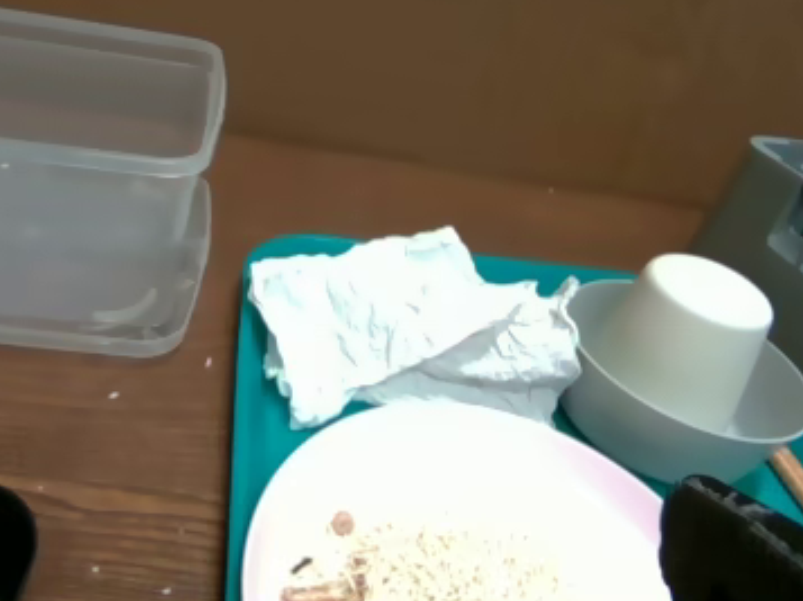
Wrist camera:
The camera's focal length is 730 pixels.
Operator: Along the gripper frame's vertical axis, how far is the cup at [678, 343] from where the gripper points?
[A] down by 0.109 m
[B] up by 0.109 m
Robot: A
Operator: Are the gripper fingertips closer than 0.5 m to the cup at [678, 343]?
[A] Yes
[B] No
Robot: A
